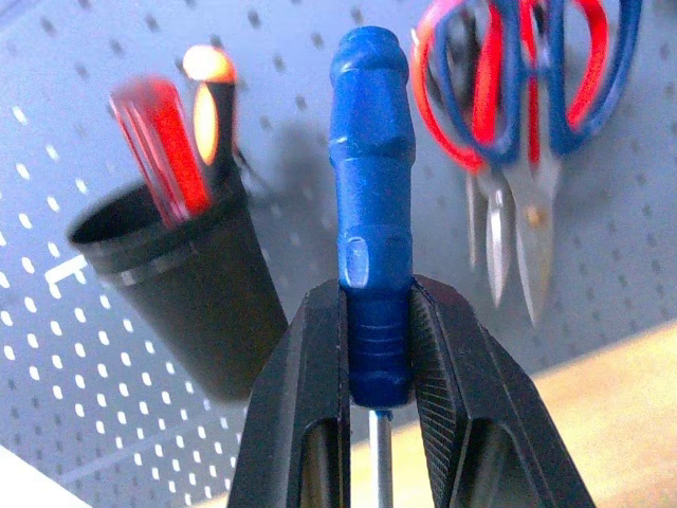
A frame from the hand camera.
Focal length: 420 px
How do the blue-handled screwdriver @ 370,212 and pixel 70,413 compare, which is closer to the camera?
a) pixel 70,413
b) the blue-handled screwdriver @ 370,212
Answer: b
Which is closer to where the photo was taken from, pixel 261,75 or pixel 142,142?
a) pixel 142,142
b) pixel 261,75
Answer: a
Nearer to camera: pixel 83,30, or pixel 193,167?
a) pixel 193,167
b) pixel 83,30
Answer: a
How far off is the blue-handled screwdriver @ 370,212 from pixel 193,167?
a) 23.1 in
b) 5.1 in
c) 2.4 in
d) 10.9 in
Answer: b
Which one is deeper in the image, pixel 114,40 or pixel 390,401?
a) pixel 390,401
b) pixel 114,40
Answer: b
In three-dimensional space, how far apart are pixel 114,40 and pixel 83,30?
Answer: 0.7 in
